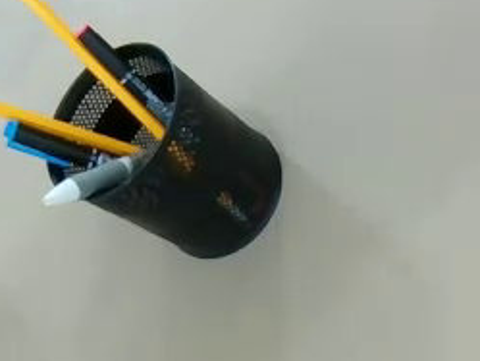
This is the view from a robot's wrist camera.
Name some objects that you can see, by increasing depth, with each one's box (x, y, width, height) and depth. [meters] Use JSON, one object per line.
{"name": "gray marker", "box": [42, 156, 95, 51], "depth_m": 0.301}
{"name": "black pen", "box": [77, 25, 93, 97], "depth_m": 0.314}
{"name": "black mesh pencil cup", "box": [56, 42, 225, 217], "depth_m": 0.335}

